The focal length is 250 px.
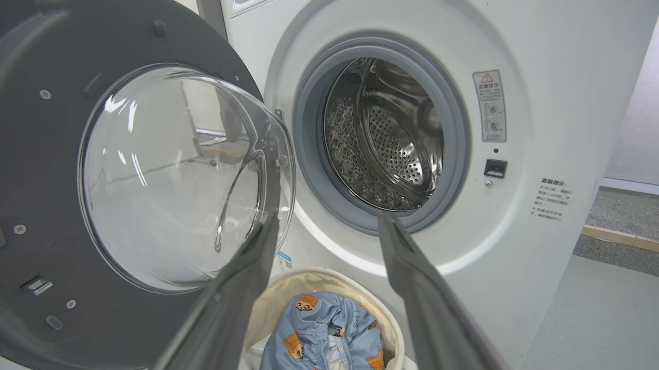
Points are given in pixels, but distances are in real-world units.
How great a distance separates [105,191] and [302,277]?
42.5cm

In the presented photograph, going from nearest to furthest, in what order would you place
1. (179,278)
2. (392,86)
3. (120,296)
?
(120,296) → (179,278) → (392,86)

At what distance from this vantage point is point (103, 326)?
235 millimetres

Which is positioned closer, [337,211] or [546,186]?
[546,186]

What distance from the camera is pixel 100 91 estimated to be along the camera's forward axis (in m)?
0.22

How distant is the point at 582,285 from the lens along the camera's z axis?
70.5 cm

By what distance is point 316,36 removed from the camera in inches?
16.33

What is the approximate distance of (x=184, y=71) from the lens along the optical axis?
0.30m

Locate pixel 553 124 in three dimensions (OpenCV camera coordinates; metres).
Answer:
(0.232, -0.061, 0.252)

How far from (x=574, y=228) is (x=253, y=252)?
351 mm

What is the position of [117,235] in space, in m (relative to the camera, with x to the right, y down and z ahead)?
(-0.213, 0.053, 0.251)

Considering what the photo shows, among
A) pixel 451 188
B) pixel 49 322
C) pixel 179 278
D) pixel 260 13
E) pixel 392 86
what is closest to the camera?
pixel 49 322

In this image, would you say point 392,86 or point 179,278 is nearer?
point 179,278

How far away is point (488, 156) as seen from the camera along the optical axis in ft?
1.04

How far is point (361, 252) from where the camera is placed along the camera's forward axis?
0.54 m

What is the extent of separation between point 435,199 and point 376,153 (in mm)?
457

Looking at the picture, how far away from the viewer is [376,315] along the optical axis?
18.45 inches

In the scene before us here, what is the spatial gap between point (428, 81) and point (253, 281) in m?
0.34

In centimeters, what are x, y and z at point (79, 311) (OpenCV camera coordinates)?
(-22.3, 11.5, 21.7)

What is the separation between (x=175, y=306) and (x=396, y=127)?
687 millimetres

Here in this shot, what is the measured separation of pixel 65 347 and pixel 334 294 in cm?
39.9

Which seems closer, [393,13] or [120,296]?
[120,296]

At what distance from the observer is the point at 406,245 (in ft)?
0.28
